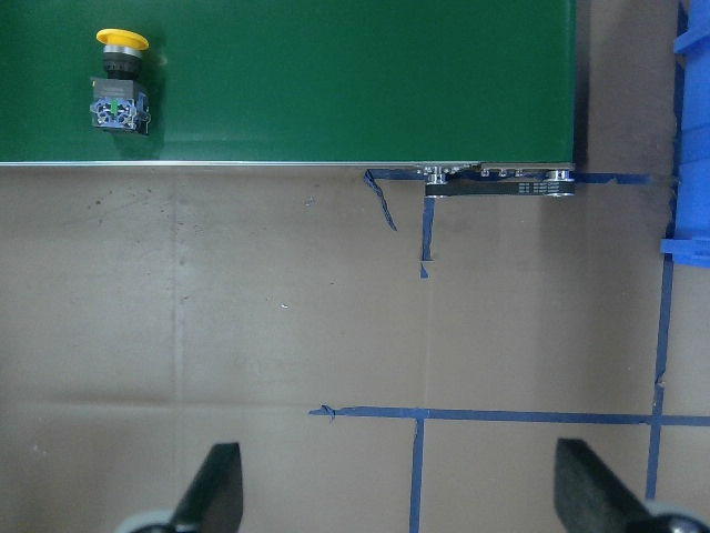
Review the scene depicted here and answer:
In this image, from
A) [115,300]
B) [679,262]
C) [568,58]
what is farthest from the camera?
[115,300]

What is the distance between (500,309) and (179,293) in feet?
1.066

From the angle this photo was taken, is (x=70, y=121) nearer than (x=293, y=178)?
Yes

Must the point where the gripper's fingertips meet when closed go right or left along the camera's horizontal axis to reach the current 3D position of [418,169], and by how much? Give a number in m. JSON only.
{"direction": "right", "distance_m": 0.042}

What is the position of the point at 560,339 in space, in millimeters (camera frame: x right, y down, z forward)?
(200, 76, 515)

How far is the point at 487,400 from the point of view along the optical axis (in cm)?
52.2

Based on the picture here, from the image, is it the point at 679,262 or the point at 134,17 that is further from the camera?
the point at 679,262

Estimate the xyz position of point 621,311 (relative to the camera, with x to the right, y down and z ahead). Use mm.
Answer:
(260, 48, 512)

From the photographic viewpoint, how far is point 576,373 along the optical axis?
0.518 meters

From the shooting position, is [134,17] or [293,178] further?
[293,178]

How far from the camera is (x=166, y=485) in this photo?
0.536 m

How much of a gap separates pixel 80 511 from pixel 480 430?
0.430 meters

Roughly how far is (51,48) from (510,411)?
54.1cm

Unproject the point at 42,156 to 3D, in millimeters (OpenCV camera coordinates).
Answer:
(-275, -92, 440)

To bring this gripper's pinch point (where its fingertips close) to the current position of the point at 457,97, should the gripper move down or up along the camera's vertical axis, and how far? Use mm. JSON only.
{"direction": "up", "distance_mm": 200}

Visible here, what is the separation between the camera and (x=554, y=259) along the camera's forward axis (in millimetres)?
509

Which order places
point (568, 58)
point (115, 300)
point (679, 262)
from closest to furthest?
1. point (568, 58)
2. point (679, 262)
3. point (115, 300)

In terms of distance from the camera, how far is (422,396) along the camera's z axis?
1.716ft

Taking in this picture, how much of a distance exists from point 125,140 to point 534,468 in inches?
19.72

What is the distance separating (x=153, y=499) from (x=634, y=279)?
0.542 m

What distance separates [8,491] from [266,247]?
38.3 centimetres

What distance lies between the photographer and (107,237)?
51.7 centimetres

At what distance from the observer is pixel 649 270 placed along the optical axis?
1.667 feet

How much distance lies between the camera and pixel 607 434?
1.712ft

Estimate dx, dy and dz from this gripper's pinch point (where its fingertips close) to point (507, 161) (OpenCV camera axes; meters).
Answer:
(0.112, -0.145, 0.271)

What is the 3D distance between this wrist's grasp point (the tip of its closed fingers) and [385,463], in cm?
39.8

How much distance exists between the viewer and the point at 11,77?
43.7cm
